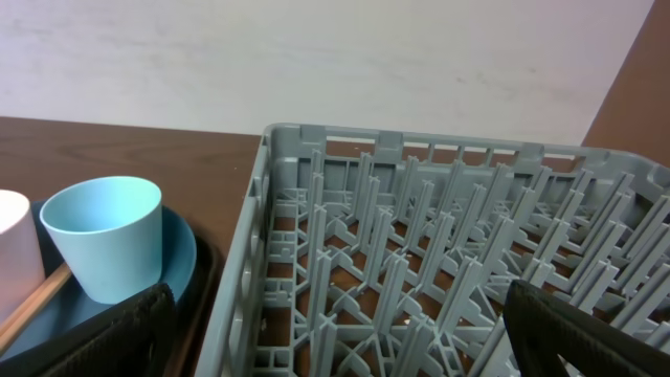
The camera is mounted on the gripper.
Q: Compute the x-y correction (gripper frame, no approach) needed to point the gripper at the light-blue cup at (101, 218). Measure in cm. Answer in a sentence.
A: The in-plane displacement from the gripper axis to the light-blue cup at (101, 218) amounts to 19.2 cm to the left and 6.8 cm down.
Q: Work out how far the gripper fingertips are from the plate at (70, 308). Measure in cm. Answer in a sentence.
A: From the end effector fingertips to the plate at (70, 308) it is 27.2 cm.
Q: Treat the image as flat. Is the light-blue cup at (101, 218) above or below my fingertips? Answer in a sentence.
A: The light-blue cup at (101, 218) appears above the fingertips in the image.
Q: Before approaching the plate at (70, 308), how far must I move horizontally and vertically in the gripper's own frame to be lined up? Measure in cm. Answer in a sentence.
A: The alignment correction needed for the plate at (70, 308) in gripper coordinates is 20.6 cm to the left and 12.5 cm down.
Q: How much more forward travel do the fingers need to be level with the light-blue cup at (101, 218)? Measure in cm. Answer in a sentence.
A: Along the tool axis, the light-blue cup at (101, 218) sits beyond the tool tip by 16.9 cm.
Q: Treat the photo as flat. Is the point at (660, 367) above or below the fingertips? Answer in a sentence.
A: The point at (660, 367) appears below the fingertips in the photo.
